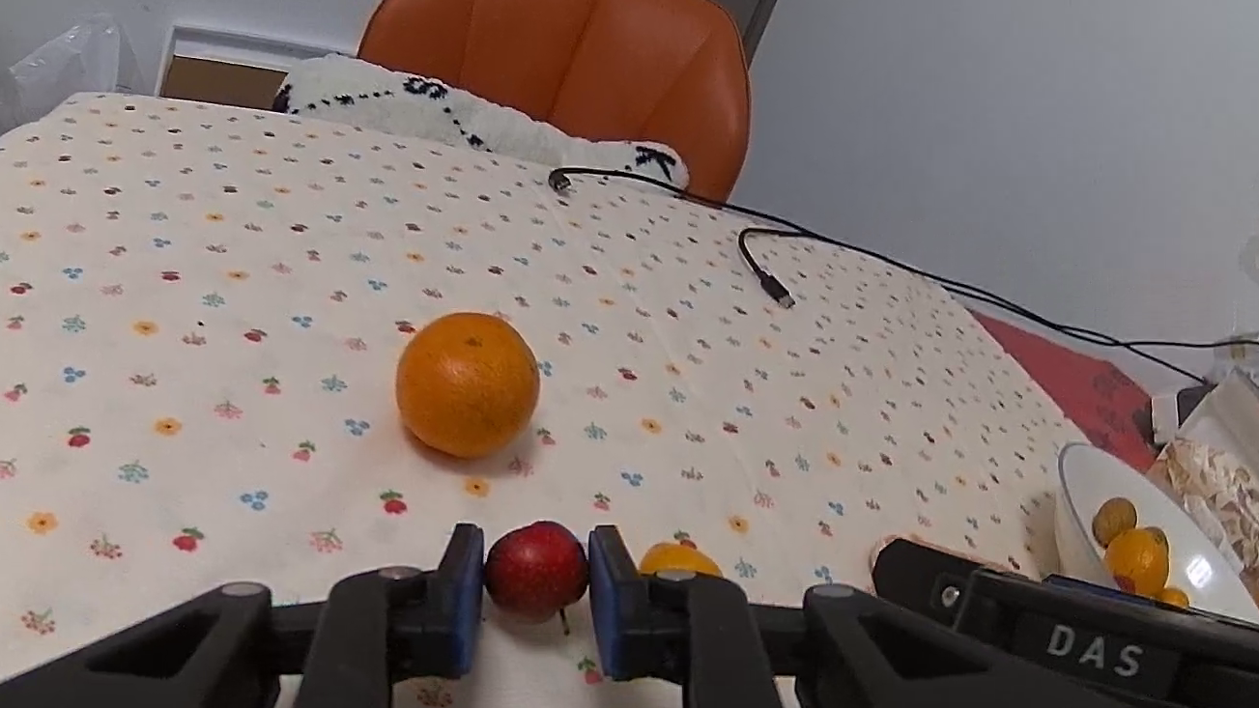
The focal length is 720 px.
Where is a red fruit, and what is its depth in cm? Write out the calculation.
Position in the image: (533, 575)
Opposite edges: (493, 598), (579, 543)
Apparent span = √((579 - 493)² + (598 - 543)²) = 102 px
Real span ≈ 2.1 cm
Distance = focal length × real span / apparent span = 720 × 2.1 / 102 = 14.8 cm
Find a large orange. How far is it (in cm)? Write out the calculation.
Position in the image: (469, 383)
Opposite edges: (434, 448), (499, 319)
Apparent span = √((499 - 434)² + (448 - 319)²) = 144 px
Real span ≈ 4.2 cm
Distance = focal length × real span / apparent span = 720 × 4.2 / 144 = 21.0 cm
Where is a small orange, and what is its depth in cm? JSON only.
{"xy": [1134, 557], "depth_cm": 25.0}
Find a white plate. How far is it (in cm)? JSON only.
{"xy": [1091, 475], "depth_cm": 30.6}
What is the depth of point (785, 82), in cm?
157.0
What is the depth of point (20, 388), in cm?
16.8
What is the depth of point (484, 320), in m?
0.21
